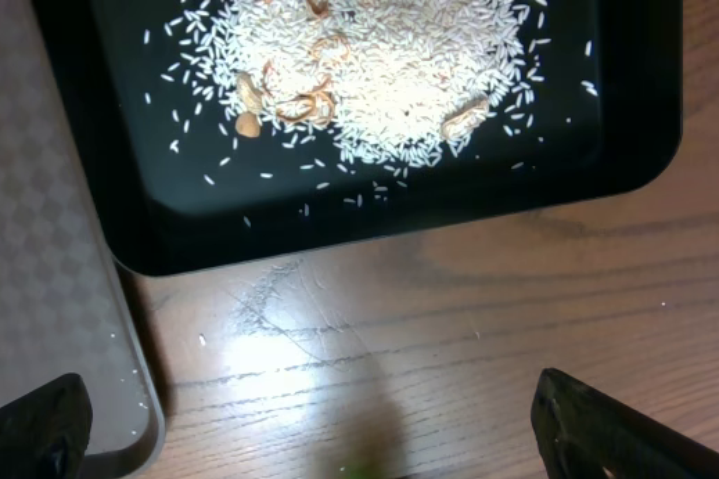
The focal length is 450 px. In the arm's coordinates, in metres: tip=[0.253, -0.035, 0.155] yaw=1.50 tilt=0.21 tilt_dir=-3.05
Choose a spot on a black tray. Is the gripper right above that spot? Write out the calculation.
Black tray: at (175, 230)
Where the gripper would land: (313, 257)
Offset right in the image ≈ -0.080 m
Offset up in the image ≈ 0.007 m
Image right, in the arm's axes = (cos(yaw), sin(yaw)) = (cos(1.50), sin(1.50)) = (0.071, 0.997)
Image up, in the arm's axes = (-sin(yaw), cos(yaw)) = (-0.997, 0.071)
Move = offset right * image right + offset up * image up = -0.080 * (0.071, 0.997) + 0.007 * (-0.997, 0.071) = (-0.013, -0.079) m
Target = tip + move = (0.253, -0.035) + (-0.013, -0.079) = (0.240, -0.114) m
Length of the move = sqrt((-0.013)^2 + (-0.079)^2) = 0.080 m
Lined up (within 0.02 m)? 0.080 >= 0.02, so no
